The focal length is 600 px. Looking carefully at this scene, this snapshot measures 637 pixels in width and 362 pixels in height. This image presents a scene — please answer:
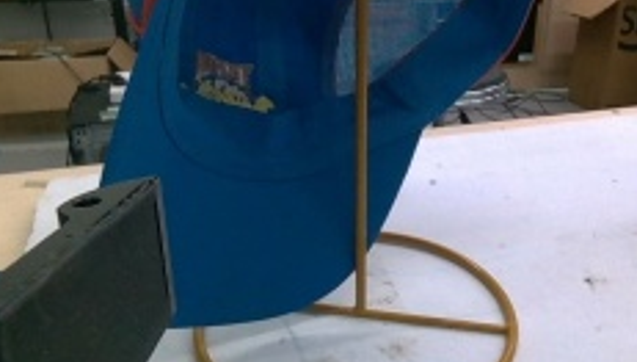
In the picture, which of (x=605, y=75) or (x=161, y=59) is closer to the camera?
(x=161, y=59)

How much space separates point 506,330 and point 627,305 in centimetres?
7.5

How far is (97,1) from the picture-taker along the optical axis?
2977 millimetres

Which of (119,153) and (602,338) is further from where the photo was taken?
(602,338)

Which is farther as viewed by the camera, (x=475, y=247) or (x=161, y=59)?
(x=475, y=247)

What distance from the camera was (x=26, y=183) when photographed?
51.0cm

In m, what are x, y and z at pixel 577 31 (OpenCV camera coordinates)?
(1.229, -0.708, 2.700)

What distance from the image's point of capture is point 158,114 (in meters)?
0.21

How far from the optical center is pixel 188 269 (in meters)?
0.26

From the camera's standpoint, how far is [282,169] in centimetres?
27.1

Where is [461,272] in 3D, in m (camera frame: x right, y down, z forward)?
(0.083, 0.052, 0.339)

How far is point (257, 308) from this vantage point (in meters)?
0.28

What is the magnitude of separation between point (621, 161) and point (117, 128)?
0.43m

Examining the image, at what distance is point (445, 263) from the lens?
1.141ft

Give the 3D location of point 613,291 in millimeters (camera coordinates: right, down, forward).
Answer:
(163, 61, 314)

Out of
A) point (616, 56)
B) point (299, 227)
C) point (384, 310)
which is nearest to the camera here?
point (299, 227)

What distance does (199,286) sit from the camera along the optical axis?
0.859 feet

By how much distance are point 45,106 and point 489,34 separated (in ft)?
7.91

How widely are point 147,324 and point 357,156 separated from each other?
18.8 centimetres

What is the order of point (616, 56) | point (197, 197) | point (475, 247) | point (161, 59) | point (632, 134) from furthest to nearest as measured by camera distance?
point (616, 56) → point (632, 134) → point (475, 247) → point (197, 197) → point (161, 59)

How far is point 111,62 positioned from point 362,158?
7.770 ft

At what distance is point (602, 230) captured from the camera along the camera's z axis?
0.38 m

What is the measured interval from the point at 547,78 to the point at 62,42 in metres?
2.31
